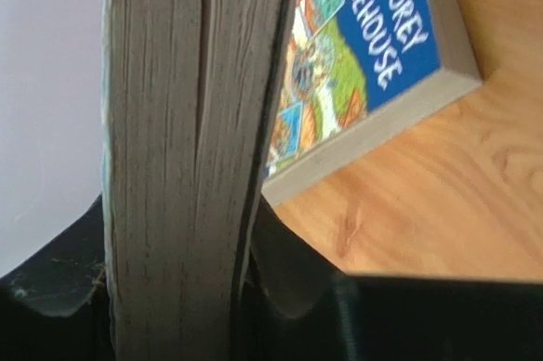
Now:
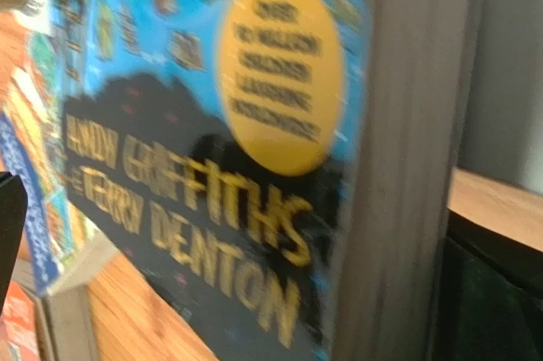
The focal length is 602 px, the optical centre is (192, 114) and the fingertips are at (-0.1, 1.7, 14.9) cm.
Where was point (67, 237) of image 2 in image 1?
[291, 143]
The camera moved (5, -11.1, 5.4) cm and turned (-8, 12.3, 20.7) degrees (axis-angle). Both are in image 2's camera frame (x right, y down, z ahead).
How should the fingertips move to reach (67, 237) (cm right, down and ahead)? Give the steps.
Same point in image 1: (291, 143)
Lens distortion: small
Without the rotation = (291, 143) rotated by (8, -12.3, -20.7) degrees = (152, 47)
Disparity in y = 47 - 237 = -190 px
Pixels from centre = 47 - 114 = -67 px
Depth = (focal length · move down - pixels from centre · move ahead) / disparity = (602 · (-11.1) - (-67) · 5.4) / (-190) = (-6682.2 - (-361.8)) / (-190) = -6320.4 / (-190) = 33.3 cm
Right of the camera = (x - centre x) · depth / focal length = (67 - 192) · 33.3 / 602 = -6.9 cm
Down from the camera = (y - centre y) · depth / focal length = (237 - 114) · 33.3 / 602 = 6.8 cm
From the fingertips = (right, down, depth) - fingertips = (-6.9, 6.8, 33.3) - (-0.1, 1.7, 14.9) = (-6.8, 5.1, 18.4) cm
If I closed now, would that point be between the fingertips? no
